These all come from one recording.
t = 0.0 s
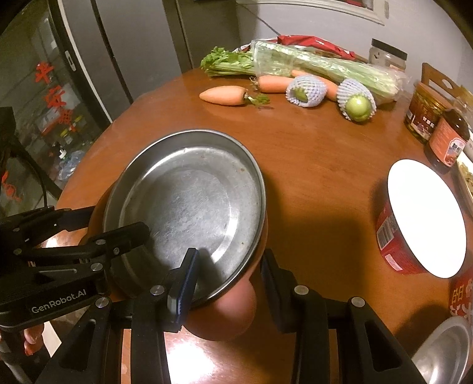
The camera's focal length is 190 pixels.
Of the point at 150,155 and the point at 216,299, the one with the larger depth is the point at 150,155.
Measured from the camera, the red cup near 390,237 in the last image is 0.11 m away.
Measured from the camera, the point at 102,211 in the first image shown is 0.15 m away.
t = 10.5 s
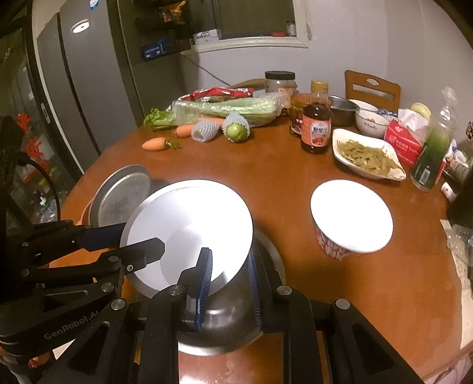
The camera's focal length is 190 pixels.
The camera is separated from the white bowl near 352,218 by 0.19 m.
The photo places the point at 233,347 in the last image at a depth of 0.11 m.
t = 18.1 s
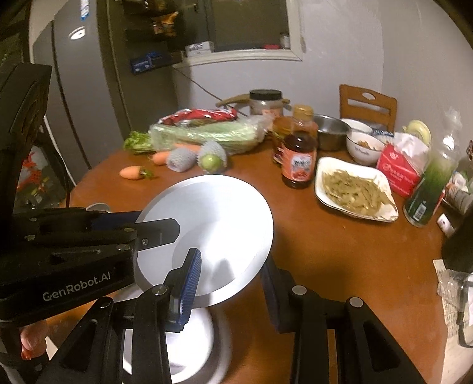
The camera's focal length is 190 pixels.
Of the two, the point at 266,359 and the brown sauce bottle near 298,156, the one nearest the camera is the point at 266,359.
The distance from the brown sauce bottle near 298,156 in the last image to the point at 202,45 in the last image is 1.28 m.
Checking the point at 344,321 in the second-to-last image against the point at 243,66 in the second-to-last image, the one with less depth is the point at 344,321 in the second-to-last image.
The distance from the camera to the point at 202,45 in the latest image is 1.05 m.
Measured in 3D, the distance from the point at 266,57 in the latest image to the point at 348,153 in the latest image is 1.01 m.
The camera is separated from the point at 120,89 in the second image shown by 0.75 m.
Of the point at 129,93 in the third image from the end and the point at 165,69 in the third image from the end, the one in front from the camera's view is the point at 165,69 in the third image from the end.
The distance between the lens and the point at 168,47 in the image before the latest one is 0.78 m.
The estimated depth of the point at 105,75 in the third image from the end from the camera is 0.86 m.
